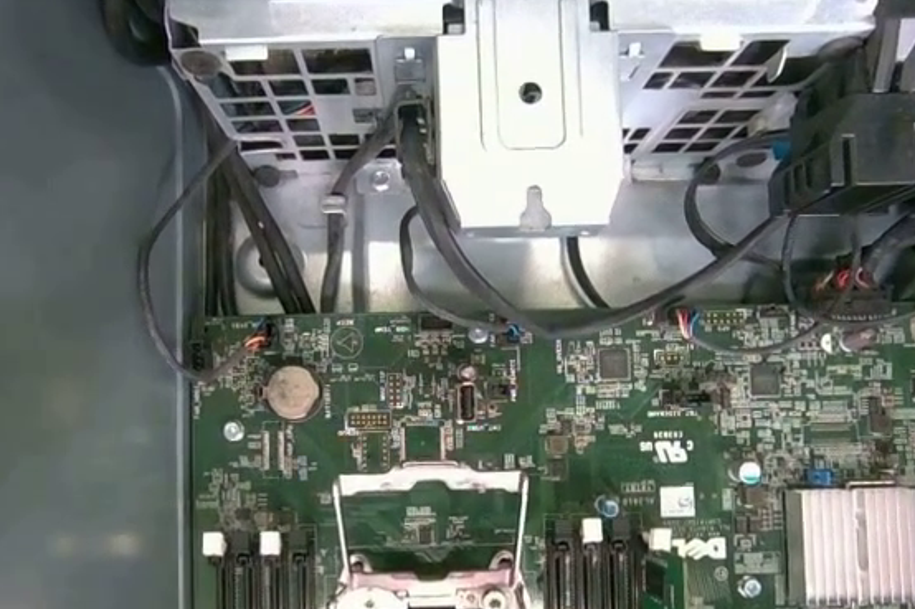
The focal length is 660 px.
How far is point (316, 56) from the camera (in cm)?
18.5
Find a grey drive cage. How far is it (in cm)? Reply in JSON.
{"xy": [532, 94], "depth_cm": 17.7}
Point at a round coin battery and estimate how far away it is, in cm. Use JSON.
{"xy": [293, 388], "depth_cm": 24.5}
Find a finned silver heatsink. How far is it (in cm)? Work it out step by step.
Pixel: (854, 543)
Edges: (853, 487), (860, 604)
Size in pixels = √((860 - 853)² + (604 - 487)²) = 117 px
Physical size ≈ 4.2 cm
Depth = focal length × physical size / size in pixels = 660 × 4.2 / 117 = 23.7 cm
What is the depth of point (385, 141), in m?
0.233
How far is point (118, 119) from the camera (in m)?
0.196
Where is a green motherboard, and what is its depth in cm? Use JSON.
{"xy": [384, 378], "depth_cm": 25.1}
